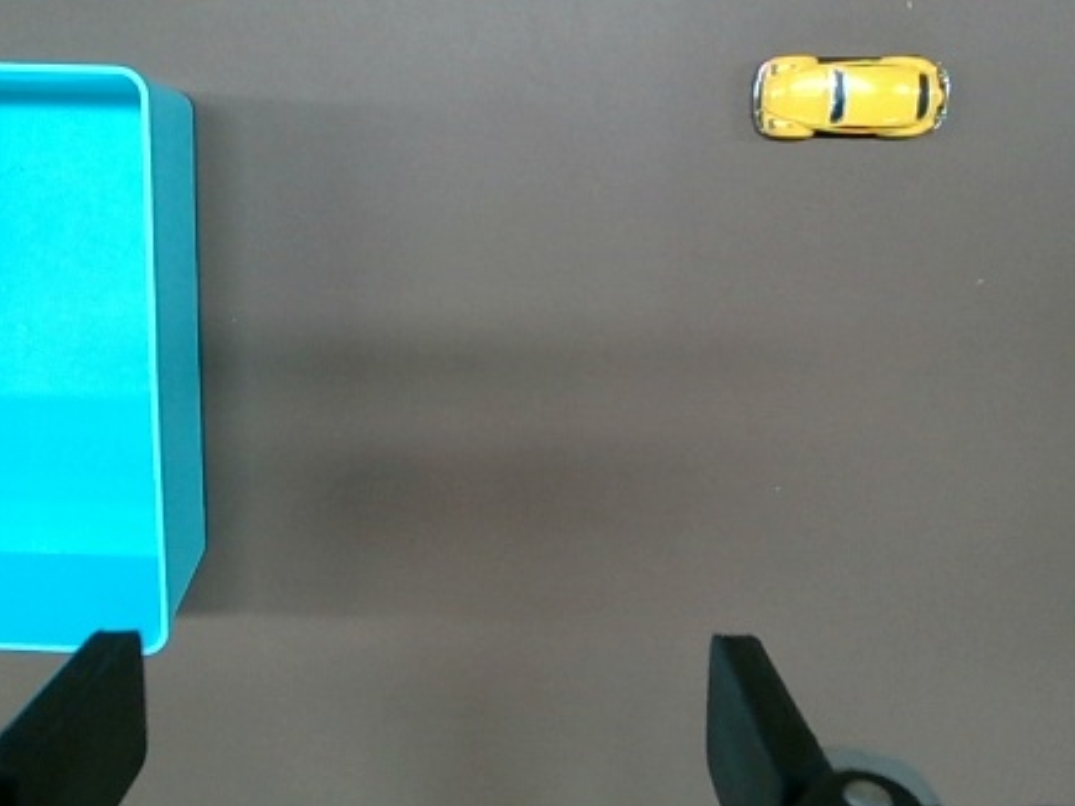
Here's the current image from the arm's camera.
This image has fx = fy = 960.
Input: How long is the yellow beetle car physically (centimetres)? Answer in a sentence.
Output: Lengthwise, the yellow beetle car comes in at around 10.9 centimetres.
